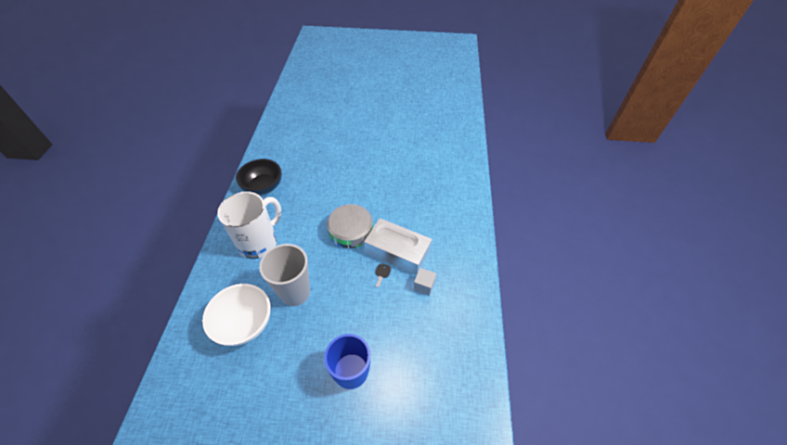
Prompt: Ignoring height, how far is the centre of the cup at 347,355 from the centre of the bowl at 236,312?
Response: 19 cm

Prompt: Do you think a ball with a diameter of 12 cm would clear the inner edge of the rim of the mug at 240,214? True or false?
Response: false

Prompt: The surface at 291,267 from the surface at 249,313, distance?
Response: 10 cm

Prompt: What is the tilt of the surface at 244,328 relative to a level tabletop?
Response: 0°

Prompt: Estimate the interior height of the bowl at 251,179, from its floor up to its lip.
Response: 3 cm

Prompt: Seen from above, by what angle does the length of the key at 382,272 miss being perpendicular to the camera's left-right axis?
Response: 17°

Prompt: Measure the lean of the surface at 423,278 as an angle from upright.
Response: 89°

